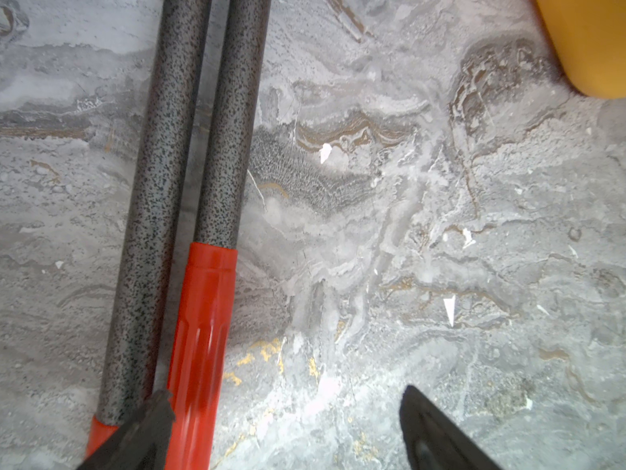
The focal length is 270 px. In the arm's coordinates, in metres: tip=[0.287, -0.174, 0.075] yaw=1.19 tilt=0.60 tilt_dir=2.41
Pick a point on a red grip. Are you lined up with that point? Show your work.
Red grip: pixel (194, 379)
Where the gripper would land if it went straight down: (262, 349)
Error right in the picture ≈ -0.035 m
Error up in the picture ≈ -0.005 m
Picture right, in the arm's axes = (cos(yaw), sin(yaw)) = (cos(1.19), sin(1.19)) = (0.372, 0.928)
Picture up, in the arm's axes = (-sin(yaw), cos(yaw)) = (-0.928, 0.372)
Move = error right · picture right + error up · picture up = -0.035 · (0.372, 0.928) + (-0.005) · (-0.928, 0.372) = (-0.008, -0.034) m
New position = tip + move = (0.287, -0.174) + (-0.008, -0.034) = (0.279, -0.208) m
Distance to move = √((-0.008)² + (-0.034)²) = 0.035 m
Lined up (within 0.02 m)? 0.035 ≥ 0.02, so no
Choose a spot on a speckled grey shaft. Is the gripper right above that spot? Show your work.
Speckled grey shaft: pixel (218, 216)
Where the gripper would land if it went straight down: (262, 349)
Error right in the picture ≈ -0.025 m
Error up in the picture ≈ 0.066 m
Picture right, in the arm's axes = (cos(yaw), sin(yaw)) = (cos(1.19), sin(1.19)) = (0.372, 0.928)
Picture up, in the arm's axes = (-sin(yaw), cos(yaw)) = (-0.928, 0.372)
Move = error right · picture right + error up · picture up = -0.025 · (0.372, 0.928) + 0.066 · (-0.928, 0.372) = (-0.071, 0.001) m
New position = tip + move = (0.287, -0.174) + (-0.071, 0.001) = (0.216, -0.173) m
Distance to move = √((-0.071)² + 0.001²) = 0.071 m
Lined up (within 0.02 m)? 0.071 ≥ 0.02, so no
